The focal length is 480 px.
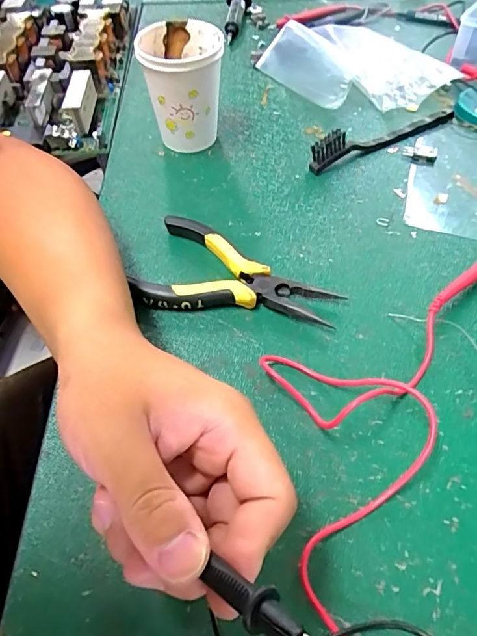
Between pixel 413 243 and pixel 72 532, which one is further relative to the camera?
pixel 413 243

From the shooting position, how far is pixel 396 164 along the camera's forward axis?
436mm

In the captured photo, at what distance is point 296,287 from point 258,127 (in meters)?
0.219

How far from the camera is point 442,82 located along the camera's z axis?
49.7 cm

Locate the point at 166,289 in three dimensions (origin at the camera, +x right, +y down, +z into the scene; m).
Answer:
(-0.050, -0.020, 0.335)

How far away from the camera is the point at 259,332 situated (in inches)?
13.02

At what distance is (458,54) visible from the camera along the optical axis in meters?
0.542

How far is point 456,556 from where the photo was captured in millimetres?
243

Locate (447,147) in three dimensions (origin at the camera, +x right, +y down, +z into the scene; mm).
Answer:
(199, -162, 456)

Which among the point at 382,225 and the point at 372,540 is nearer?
the point at 372,540

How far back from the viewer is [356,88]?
1.643ft

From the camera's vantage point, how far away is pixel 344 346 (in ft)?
1.054

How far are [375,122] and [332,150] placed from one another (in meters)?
0.093

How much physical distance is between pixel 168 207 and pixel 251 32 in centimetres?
33.3

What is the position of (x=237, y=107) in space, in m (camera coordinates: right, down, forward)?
(-0.001, -0.220, 0.501)

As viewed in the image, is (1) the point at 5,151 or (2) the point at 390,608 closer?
(2) the point at 390,608

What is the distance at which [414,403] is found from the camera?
0.293 meters

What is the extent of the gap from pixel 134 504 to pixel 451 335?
24.3cm

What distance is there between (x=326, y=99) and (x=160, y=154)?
0.606ft

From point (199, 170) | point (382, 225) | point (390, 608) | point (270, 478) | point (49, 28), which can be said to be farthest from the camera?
point (49, 28)

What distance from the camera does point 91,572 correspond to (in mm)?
244

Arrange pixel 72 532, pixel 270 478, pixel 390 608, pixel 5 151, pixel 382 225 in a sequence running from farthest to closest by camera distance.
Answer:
pixel 382 225
pixel 5 151
pixel 72 532
pixel 390 608
pixel 270 478

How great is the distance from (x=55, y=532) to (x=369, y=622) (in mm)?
165
